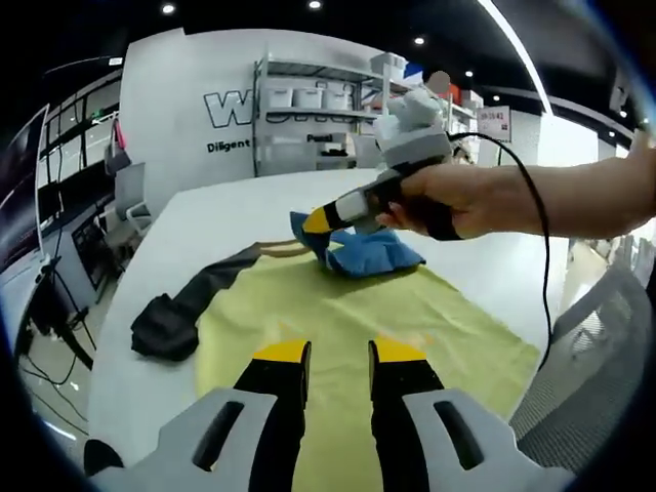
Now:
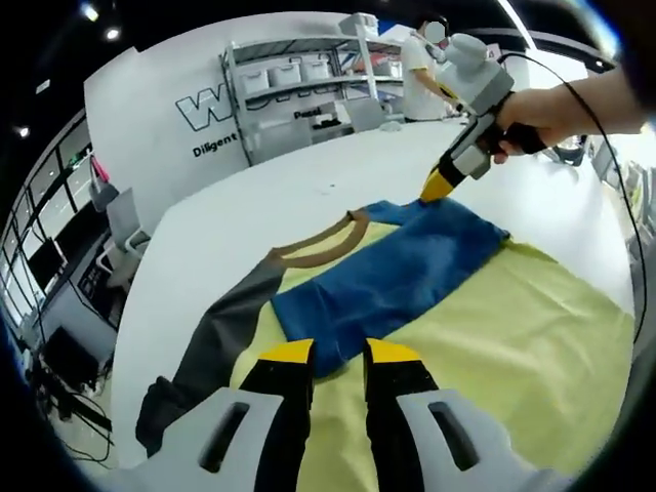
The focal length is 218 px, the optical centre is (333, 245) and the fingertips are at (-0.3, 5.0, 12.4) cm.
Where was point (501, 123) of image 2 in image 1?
[405, 188]
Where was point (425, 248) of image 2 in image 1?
[354, 261]
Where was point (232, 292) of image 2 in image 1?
[221, 261]
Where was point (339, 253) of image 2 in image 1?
[299, 252]
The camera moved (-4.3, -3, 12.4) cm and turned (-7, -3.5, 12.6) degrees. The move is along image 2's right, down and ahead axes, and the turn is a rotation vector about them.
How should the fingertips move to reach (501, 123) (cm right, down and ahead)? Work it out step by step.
In image 1: (405, 188)
Lens distortion: too large to triangulate
Estimated depth ≈ 13.3 cm
Right of the camera ≈ 15.8 cm
Down from the camera ≈ -11.4 cm
From the fingertips = (right, down, depth) - fingertips = (15.8, -11.4, 13.3) - (-0.3, 5.0, 12.4) = (16.1, -16.4, 0.9) cm
Between the fingers? no
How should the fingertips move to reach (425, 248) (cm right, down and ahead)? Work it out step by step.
In image 1: (354, 261)
Lens distortion: too large to triangulate
Estimated depth ≈ 21.6 cm
Right of the camera ≈ 9.8 cm
Down from the camera ≈ 0.3 cm
From the fingertips = (right, down, depth) - fingertips = (9.8, 0.3, 21.6) - (-0.3, 5.0, 12.4) = (10.1, -4.7, 9.2) cm
Between the fingers? no
